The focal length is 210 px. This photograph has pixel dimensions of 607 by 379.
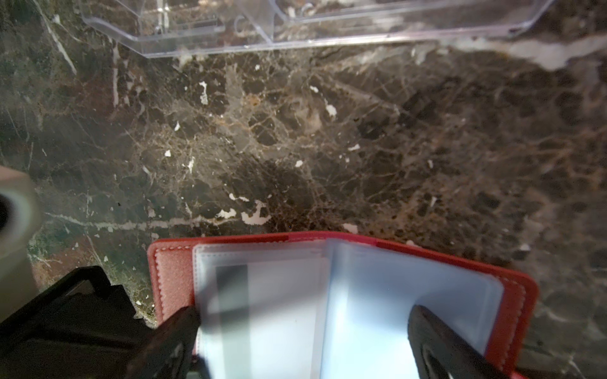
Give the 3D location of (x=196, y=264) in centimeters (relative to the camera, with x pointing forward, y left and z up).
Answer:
(8.9, 4.3, -2.7)

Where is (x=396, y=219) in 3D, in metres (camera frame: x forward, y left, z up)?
(0.097, -0.044, -0.010)

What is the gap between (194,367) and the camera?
96mm

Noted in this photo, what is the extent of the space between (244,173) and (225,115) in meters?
0.03

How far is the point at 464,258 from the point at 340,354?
0.230 feet

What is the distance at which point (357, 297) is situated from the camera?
97 millimetres

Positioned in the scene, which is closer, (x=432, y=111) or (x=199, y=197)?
(x=432, y=111)

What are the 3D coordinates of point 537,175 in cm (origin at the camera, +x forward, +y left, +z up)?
(7.6, -8.5, 0.7)

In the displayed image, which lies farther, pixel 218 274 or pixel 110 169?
pixel 110 169

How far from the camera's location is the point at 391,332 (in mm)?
95

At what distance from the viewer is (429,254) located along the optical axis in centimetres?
9.3

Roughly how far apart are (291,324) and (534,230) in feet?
0.34

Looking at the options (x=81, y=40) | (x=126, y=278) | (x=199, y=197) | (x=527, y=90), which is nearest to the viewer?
(x=527, y=90)

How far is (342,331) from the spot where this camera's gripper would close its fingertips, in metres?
0.02

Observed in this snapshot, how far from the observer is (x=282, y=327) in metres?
0.10

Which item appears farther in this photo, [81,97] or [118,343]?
[81,97]

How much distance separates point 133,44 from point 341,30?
142 millimetres

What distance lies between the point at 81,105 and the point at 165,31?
11.8 centimetres

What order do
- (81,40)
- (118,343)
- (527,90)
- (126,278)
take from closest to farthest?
(527,90) → (118,343) → (81,40) → (126,278)

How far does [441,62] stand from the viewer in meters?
0.08

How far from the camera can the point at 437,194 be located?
3.52 inches

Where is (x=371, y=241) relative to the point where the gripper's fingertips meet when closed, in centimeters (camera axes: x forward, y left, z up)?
(0.7, -3.4, 3.0)

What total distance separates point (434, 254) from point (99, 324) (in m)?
0.16

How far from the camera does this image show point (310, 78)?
102 mm

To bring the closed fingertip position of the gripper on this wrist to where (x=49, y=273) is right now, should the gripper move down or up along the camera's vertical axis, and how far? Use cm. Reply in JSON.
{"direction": "down", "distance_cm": 4.3}

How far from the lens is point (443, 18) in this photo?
79 mm

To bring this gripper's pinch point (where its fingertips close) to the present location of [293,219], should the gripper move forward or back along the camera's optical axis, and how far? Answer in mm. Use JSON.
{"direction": "forward", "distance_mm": 23}
